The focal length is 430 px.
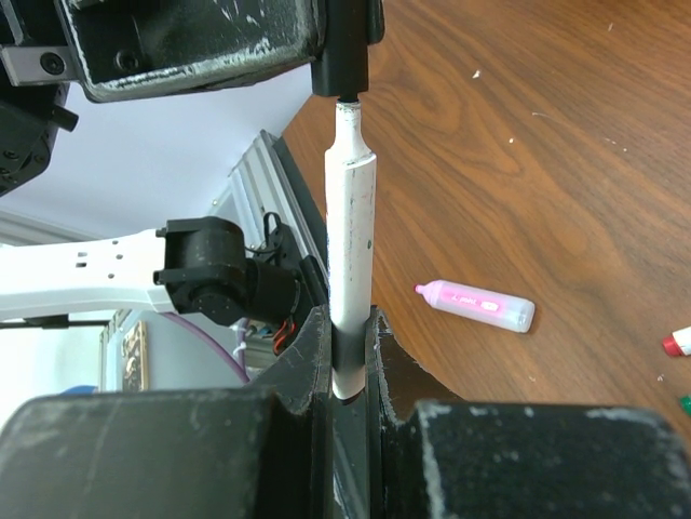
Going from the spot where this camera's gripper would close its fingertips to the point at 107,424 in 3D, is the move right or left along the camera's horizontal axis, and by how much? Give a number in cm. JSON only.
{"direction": "left", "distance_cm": 1.8}

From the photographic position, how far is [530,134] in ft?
1.101

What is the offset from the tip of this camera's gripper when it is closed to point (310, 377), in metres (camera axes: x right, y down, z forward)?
(-0.007, 0.005, -0.064)

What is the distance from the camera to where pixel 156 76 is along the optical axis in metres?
0.108

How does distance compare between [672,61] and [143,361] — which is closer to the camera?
[672,61]

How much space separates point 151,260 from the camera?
36.0 cm

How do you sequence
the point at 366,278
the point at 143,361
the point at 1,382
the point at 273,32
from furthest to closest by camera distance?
1. the point at 1,382
2. the point at 143,361
3. the point at 366,278
4. the point at 273,32

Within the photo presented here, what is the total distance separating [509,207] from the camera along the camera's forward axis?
13.05 inches

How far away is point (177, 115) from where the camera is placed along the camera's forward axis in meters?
0.580

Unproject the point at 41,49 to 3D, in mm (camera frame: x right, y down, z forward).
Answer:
(-88, -61, 118)

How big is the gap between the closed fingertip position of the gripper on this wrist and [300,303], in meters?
0.310

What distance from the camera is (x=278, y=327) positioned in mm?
457

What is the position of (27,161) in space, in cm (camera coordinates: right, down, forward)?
(-17.6, -5.6, 22.7)

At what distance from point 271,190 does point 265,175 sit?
0.123ft

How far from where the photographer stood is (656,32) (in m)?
0.289

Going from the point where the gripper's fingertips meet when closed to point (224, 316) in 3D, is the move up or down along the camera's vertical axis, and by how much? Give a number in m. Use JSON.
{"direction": "down", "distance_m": 0.029}

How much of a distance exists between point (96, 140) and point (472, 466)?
0.666m

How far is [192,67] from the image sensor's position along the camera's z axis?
104mm

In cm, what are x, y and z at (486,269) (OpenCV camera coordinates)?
(10.3, 0.3, 33.0)

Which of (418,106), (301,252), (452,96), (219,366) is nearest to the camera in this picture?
(452,96)

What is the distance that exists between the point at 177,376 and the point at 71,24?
1.913 feet

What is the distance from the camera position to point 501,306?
300 mm

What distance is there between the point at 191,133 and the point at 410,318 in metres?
0.437

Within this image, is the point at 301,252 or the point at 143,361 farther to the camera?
the point at 143,361

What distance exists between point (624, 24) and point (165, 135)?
1.789 ft

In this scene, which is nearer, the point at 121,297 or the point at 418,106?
the point at 121,297

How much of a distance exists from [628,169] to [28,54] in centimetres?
31.6
